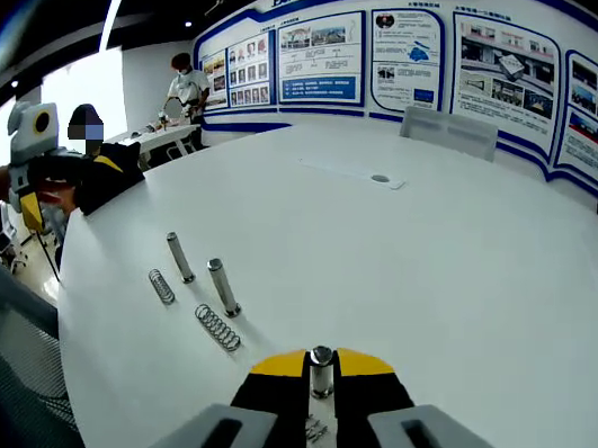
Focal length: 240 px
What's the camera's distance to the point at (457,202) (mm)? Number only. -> 373
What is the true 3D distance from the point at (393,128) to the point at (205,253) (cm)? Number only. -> 220.9
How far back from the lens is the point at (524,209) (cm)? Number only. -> 34.9
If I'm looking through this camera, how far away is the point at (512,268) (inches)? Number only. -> 8.3
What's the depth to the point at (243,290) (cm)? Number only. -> 22.4
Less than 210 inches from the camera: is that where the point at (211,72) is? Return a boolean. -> True
